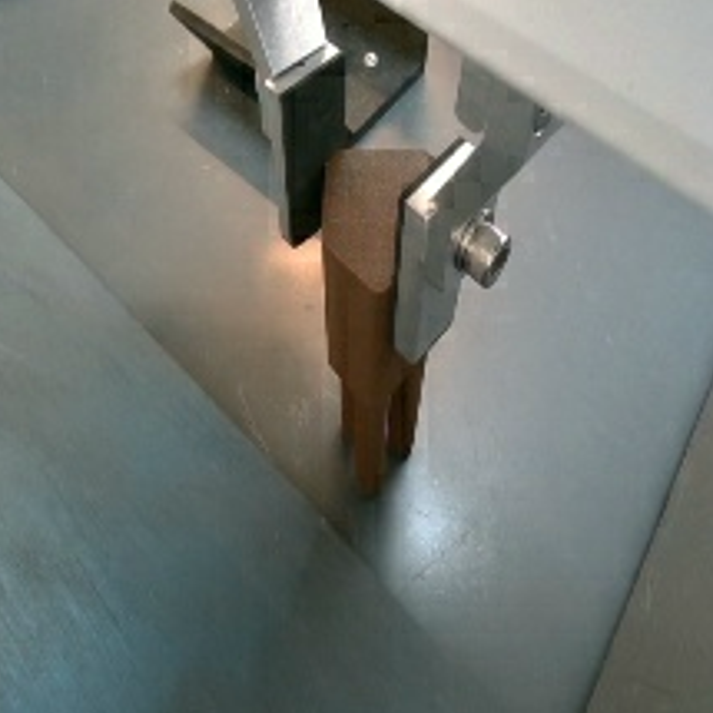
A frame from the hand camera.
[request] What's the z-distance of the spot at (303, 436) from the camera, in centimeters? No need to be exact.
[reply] 22 centimeters
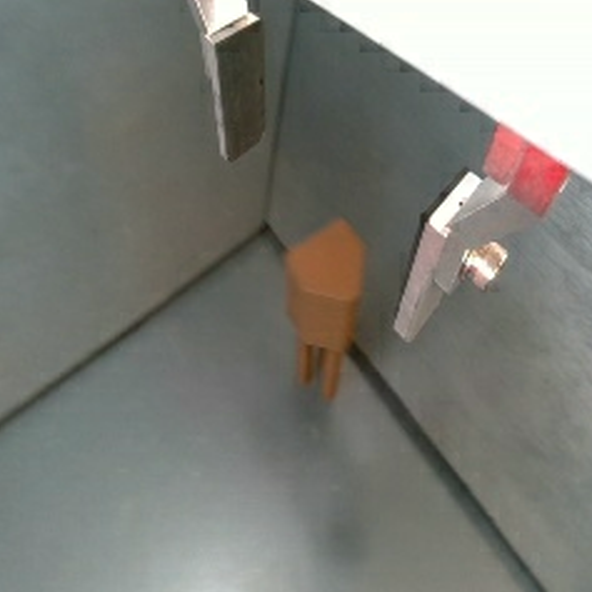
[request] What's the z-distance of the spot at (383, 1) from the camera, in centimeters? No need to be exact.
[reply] 8 centimeters
